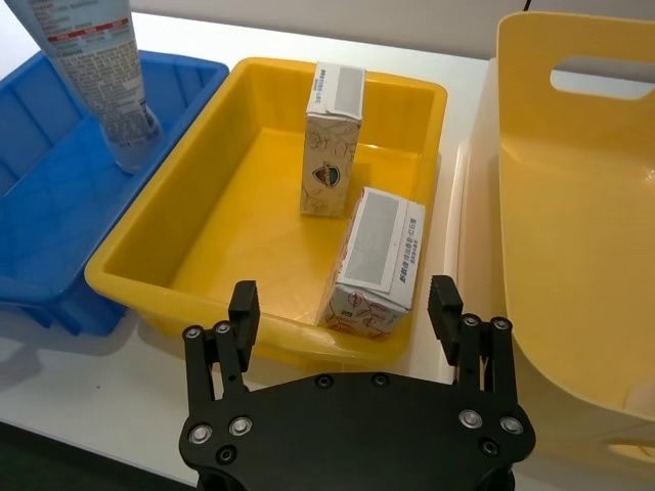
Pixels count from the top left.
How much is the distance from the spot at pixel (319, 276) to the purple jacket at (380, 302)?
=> Purple jacket not visible
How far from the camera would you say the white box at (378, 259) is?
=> About 17.4 cm
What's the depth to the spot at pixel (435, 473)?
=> About 9.7 cm
